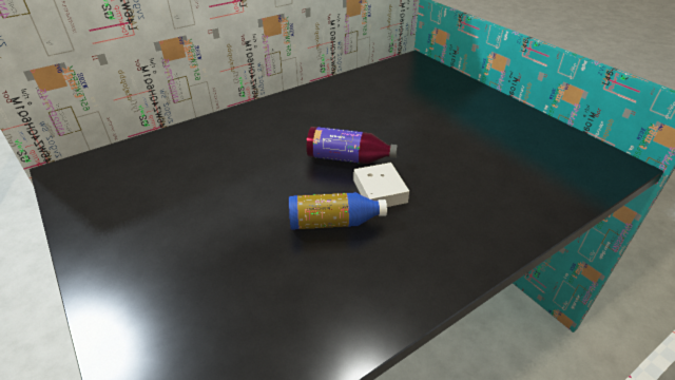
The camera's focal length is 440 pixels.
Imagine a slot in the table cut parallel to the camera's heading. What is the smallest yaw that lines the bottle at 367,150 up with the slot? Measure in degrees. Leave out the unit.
78
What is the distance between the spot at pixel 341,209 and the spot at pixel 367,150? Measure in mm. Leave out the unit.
197
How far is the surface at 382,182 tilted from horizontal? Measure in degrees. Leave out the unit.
1
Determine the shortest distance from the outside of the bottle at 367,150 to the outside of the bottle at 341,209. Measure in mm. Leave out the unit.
133
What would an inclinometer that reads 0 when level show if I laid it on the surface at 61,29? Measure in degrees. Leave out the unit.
90
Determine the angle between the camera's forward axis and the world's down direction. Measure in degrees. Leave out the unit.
50
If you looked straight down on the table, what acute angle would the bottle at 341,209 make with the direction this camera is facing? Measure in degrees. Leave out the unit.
86
